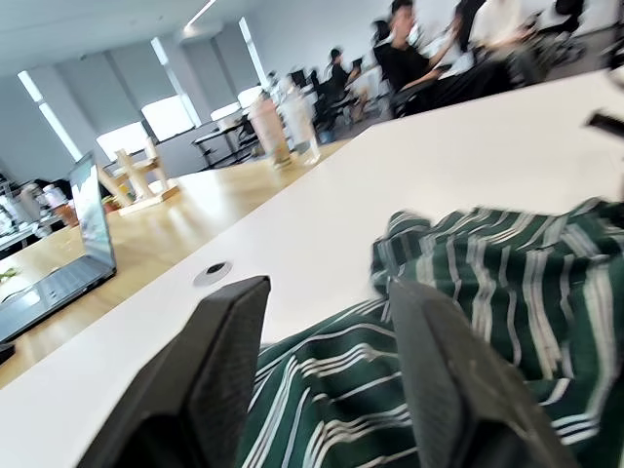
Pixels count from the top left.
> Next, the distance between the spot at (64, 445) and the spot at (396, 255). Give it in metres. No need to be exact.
It's about 0.32 m.
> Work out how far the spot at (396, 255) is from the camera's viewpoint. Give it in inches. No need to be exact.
About 10 in from the camera.
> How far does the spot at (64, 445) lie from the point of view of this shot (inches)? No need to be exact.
The camera is 9 in from the spot at (64, 445).
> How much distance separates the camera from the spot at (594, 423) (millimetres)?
Close to 125 mm.
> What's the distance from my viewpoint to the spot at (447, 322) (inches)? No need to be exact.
Depth: 3 in.
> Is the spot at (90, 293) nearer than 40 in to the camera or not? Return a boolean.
true
